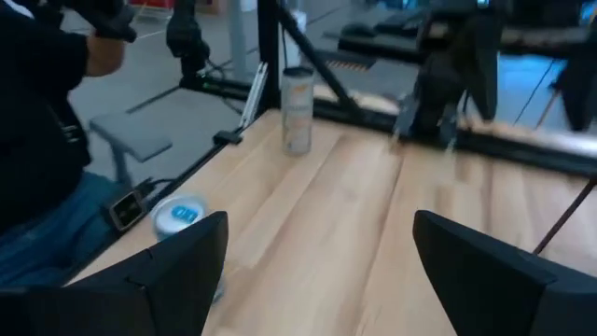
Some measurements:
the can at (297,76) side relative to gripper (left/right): Left
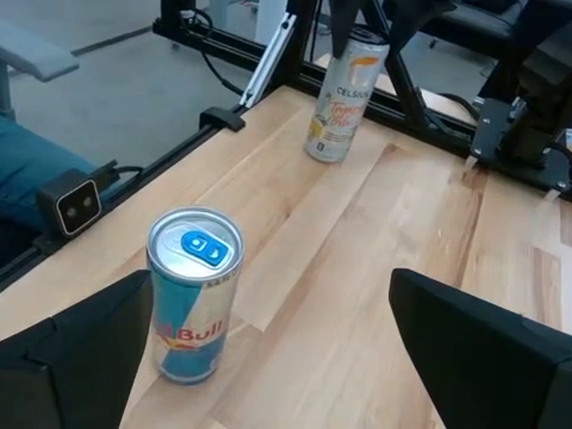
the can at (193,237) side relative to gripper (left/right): Left
